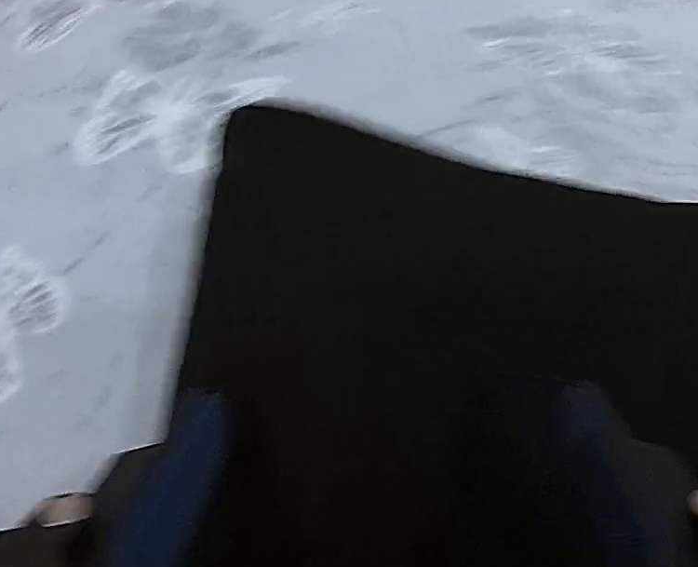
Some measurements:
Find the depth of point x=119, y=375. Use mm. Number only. 204
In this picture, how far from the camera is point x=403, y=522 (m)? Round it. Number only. 0.13
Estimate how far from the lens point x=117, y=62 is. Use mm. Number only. 339
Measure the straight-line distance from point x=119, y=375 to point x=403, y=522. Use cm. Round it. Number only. 13
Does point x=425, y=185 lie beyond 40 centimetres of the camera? No.
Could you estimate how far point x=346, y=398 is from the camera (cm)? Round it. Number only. 15
